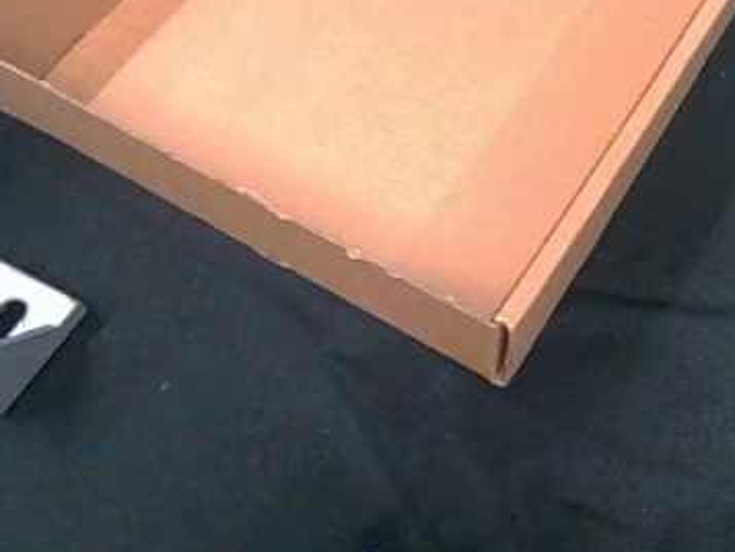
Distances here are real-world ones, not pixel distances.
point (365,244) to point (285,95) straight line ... 65 mm
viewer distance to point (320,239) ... 216 mm
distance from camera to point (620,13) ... 291 mm
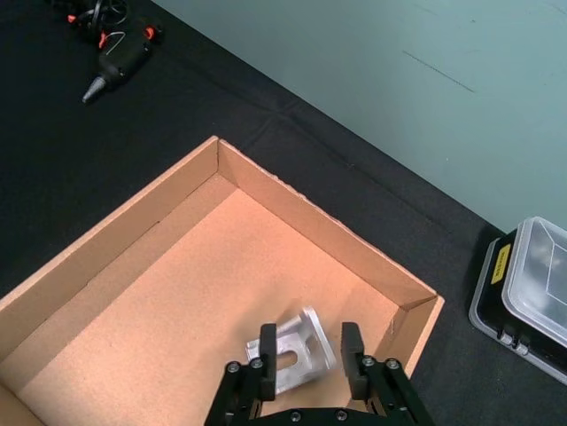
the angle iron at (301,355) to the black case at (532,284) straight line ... 167 mm
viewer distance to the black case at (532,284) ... 239 mm
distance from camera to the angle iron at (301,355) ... 224 mm
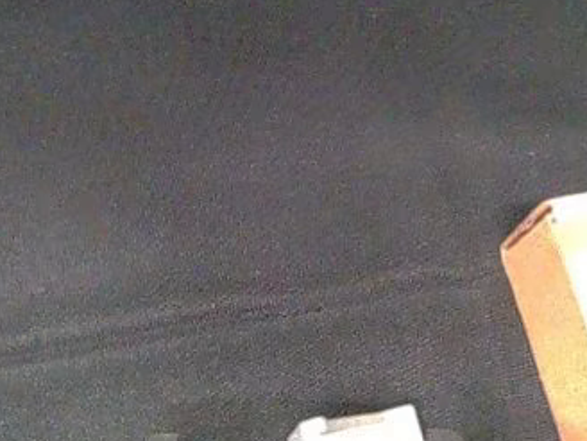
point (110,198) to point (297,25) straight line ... 97 mm
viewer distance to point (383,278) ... 234 mm
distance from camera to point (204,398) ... 213 mm
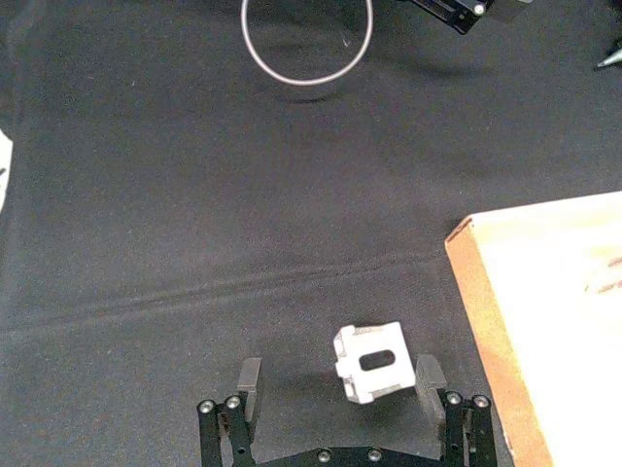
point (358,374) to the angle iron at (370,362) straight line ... 39 mm
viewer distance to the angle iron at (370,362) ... 214 mm
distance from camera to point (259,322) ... 219 mm
